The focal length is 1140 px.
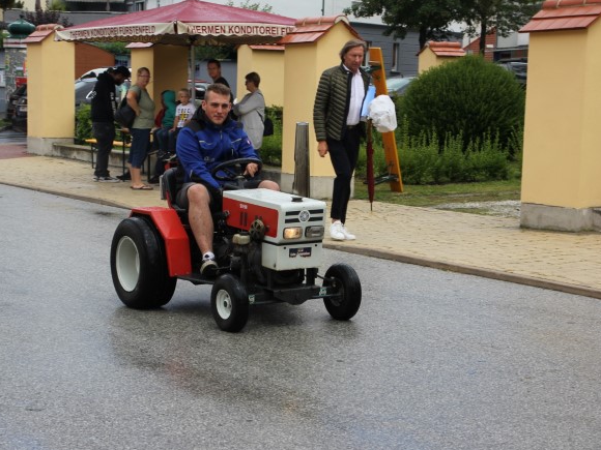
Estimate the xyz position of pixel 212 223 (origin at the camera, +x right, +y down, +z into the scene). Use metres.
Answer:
(-0.62, -0.01, 8.07)

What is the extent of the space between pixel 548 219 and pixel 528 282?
3121 mm

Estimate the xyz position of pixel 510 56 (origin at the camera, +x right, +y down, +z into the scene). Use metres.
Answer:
(10.36, -8.34, 56.39)

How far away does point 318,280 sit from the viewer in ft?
31.2

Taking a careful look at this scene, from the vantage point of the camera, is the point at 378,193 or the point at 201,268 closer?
the point at 201,268

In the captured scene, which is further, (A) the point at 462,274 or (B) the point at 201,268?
(A) the point at 462,274

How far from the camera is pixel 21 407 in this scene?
19.2 feet

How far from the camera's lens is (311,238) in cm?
769

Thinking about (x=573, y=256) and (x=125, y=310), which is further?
(x=573, y=256)

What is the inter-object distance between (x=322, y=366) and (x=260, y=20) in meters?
10.4

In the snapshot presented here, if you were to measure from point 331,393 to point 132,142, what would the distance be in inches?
484

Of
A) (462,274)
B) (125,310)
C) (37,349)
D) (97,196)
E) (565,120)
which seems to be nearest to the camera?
(37,349)

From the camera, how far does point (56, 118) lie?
24.3 metres

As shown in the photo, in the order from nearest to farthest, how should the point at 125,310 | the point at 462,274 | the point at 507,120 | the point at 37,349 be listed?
the point at 37,349, the point at 125,310, the point at 462,274, the point at 507,120

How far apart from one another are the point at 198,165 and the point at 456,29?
61784 millimetres

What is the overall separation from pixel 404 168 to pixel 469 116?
7.00 ft

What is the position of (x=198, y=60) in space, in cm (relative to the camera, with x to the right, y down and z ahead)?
(-456, -736, 5070)

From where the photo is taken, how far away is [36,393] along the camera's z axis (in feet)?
20.0

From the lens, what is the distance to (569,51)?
1243cm

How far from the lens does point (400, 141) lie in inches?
774

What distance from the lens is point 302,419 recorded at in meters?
5.71

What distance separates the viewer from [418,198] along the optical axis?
1620 cm

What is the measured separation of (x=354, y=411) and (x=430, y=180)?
12.4 m
